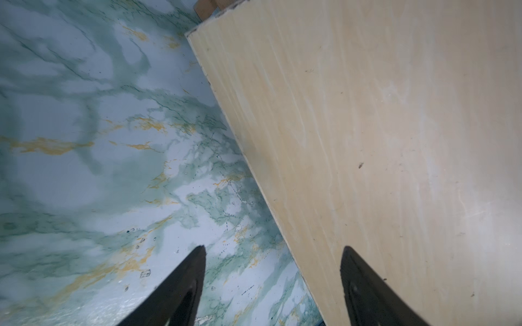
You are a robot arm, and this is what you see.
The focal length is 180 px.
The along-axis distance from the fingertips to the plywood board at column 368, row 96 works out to 6.9 cm.
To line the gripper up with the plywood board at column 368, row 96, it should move 6.9 cm right and 6.3 cm up.
